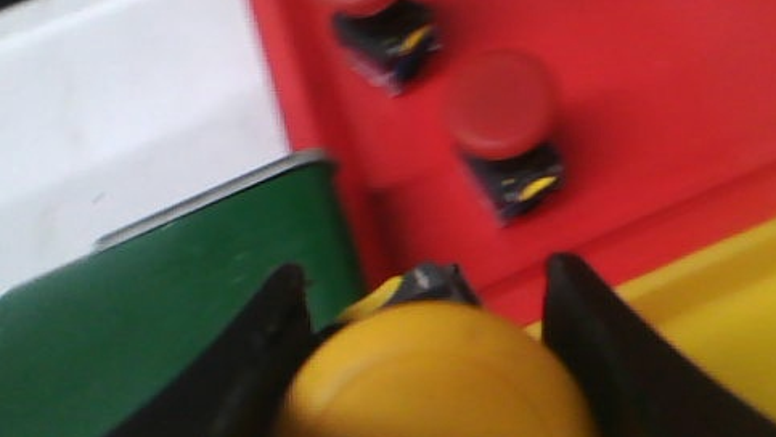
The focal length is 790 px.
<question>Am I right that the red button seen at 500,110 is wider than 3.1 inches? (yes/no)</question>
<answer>No.</answer>
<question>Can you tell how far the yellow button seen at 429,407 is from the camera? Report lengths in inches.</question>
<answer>Approximately 3.1 inches.</answer>
